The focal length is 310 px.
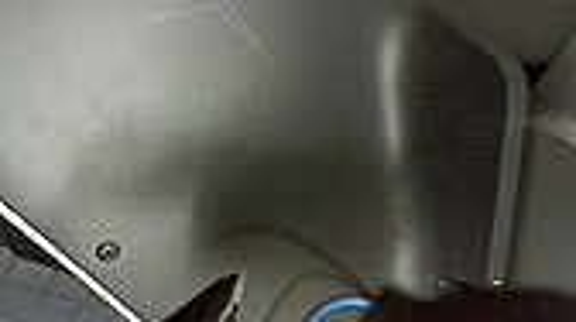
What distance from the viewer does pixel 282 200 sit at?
0.156 m

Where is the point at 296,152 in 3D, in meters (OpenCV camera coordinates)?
(0.006, -0.009, 0.155)

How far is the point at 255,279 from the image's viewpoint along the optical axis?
0.515 feet

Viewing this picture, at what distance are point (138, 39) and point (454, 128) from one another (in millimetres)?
149

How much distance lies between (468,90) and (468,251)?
0.080 meters

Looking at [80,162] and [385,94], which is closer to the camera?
[80,162]

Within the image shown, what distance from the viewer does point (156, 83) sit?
13.4 cm

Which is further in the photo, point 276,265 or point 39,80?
point 276,265

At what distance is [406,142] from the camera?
0.161m

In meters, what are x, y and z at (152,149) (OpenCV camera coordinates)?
(-0.058, -0.009, 0.136)

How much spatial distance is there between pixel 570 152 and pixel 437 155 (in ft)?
0.164

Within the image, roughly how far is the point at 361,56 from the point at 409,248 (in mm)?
107

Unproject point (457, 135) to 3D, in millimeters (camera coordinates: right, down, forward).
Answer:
(83, -17, 147)

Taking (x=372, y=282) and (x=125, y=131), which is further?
(x=372, y=282)

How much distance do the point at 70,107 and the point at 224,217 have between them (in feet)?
0.263

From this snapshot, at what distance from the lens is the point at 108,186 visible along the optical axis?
5.22 inches

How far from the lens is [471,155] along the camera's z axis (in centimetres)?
14.4

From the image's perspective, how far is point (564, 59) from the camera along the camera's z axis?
0.428ft

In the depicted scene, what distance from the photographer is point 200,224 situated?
14.6 centimetres

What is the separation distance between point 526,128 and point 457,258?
7.1cm

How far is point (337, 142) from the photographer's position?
0.524 feet
